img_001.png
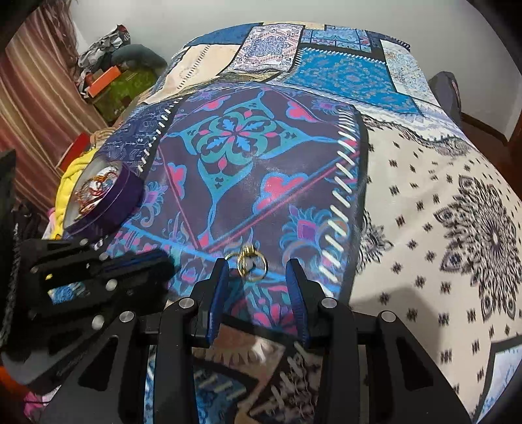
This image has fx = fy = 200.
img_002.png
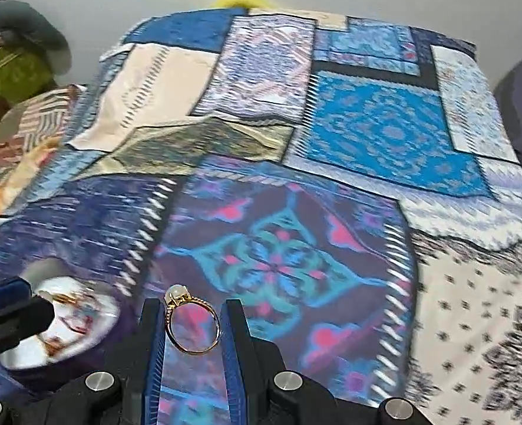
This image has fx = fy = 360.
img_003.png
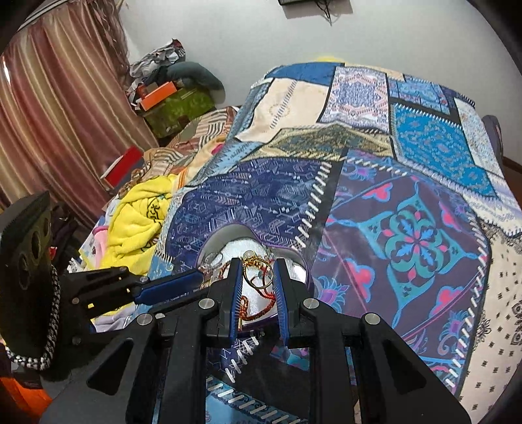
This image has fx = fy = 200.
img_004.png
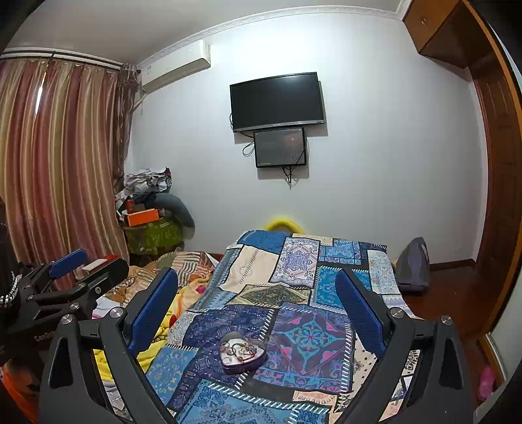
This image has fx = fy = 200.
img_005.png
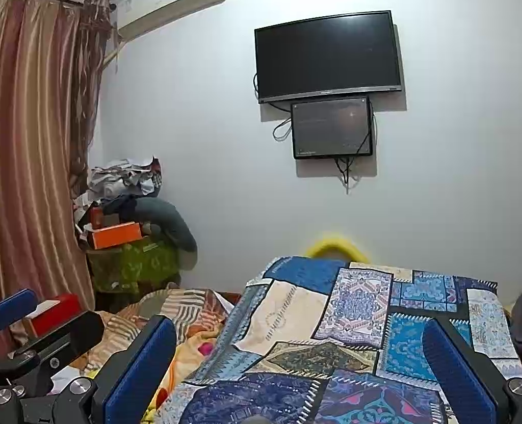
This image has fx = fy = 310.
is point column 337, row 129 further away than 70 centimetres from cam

Yes.

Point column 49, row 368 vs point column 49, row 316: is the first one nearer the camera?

Yes.

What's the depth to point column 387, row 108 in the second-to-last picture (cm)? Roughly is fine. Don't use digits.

One hundred sixteen centimetres.

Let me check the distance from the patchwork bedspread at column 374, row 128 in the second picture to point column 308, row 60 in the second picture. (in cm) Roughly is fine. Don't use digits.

Nineteen centimetres.

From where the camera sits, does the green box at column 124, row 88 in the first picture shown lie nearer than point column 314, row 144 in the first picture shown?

No.

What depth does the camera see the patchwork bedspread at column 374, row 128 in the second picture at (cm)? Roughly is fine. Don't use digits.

Fifty centimetres.

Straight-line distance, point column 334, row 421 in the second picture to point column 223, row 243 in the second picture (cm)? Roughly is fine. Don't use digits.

Twenty-one centimetres.

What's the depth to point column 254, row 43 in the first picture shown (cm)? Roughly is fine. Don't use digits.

Forty-two centimetres.

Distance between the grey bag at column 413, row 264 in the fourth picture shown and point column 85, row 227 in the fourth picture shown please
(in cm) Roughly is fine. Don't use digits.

Two hundred eighty-one centimetres.

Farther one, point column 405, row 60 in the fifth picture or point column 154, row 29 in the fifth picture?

Point column 154, row 29 in the fifth picture.

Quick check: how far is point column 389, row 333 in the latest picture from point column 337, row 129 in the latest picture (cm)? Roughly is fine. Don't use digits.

One hundred three centimetres.

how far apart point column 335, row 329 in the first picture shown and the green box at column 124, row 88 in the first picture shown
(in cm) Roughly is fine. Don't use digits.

One hundred seventy-two centimetres.

